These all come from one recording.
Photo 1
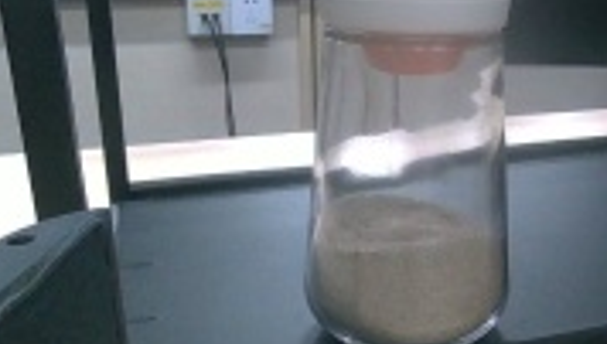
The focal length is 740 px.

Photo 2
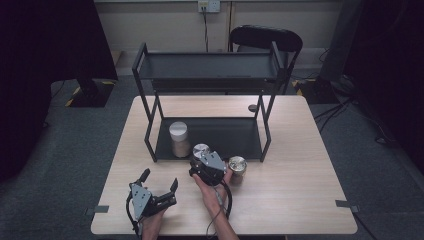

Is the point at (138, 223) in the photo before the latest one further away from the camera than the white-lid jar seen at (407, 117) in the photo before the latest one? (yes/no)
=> yes
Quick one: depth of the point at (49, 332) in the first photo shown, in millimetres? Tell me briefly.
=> 81 mm from the camera.
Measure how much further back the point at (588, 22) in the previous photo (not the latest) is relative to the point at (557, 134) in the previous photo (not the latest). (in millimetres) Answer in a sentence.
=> That's about 581 mm.
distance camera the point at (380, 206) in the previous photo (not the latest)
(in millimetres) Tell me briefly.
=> Estimated at 244 mm.
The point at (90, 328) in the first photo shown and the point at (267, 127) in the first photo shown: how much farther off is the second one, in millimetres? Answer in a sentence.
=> The point at (267, 127) in the first photo shown is farther by 1714 mm.
